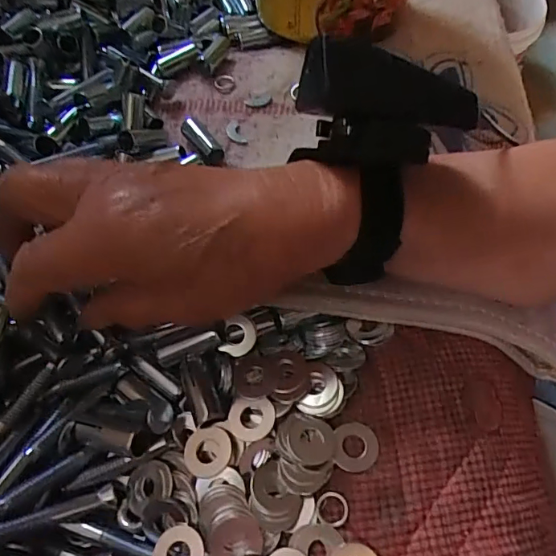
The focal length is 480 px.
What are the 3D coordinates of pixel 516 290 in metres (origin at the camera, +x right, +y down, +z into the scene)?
(0.122, 0.006, 0.244)

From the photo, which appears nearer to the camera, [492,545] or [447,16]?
[492,545]

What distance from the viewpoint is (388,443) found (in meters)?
0.21

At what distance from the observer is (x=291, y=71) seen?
33.5 cm

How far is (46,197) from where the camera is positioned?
189mm

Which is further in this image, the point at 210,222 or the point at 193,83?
the point at 193,83

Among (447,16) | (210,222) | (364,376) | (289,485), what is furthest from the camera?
(447,16)

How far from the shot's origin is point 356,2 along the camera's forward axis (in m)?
0.32

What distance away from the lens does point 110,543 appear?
7.93 inches

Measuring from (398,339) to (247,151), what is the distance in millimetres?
149

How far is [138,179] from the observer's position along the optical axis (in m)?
0.19

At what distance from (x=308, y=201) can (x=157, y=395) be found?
12.2cm

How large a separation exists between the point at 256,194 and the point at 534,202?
138 mm

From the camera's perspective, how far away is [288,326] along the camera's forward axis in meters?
0.25

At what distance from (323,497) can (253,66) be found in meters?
0.28

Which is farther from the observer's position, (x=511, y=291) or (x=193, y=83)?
(x=193, y=83)

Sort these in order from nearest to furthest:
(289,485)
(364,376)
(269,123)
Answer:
(289,485), (364,376), (269,123)

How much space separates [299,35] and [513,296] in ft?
0.77

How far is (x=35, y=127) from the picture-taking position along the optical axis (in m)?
0.29

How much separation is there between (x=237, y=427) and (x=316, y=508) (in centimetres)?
4.8

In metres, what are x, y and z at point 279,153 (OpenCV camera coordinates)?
(0.001, -0.078, 0.300)

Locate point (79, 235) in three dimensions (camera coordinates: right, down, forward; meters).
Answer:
(-0.073, -0.016, 0.176)

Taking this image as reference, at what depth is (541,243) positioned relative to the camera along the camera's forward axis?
0.757ft
